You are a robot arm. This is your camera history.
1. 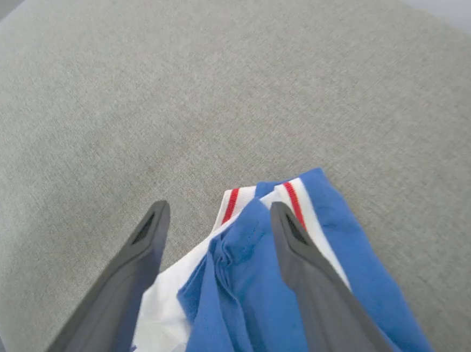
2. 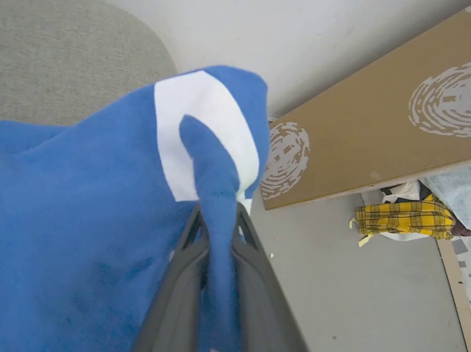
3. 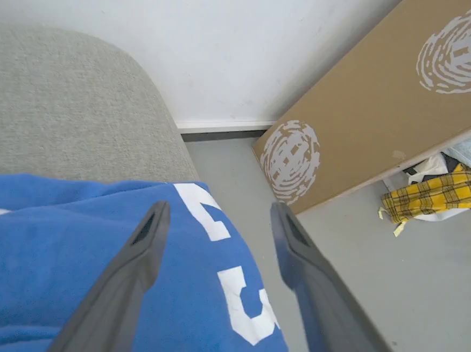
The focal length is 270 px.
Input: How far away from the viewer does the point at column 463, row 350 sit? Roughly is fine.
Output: approximately 30 inches
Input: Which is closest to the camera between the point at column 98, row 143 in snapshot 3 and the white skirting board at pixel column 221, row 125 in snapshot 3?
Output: the point at column 98, row 143 in snapshot 3
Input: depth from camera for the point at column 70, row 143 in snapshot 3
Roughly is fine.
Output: approximately 8 inches
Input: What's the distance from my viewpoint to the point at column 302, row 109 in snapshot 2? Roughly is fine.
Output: approximately 26 inches
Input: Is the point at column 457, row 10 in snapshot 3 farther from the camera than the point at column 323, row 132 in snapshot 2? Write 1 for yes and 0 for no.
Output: 0
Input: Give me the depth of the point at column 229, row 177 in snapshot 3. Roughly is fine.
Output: approximately 27 inches
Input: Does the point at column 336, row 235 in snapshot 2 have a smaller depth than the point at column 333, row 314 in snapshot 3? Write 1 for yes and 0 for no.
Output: 0
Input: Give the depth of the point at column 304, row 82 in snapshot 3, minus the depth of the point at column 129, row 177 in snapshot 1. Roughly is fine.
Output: 18 inches
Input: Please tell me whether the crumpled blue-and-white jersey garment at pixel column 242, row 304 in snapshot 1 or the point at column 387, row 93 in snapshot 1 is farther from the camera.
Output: the point at column 387, row 93 in snapshot 1
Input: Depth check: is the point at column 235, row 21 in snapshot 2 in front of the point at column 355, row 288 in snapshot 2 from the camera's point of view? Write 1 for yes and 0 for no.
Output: 1
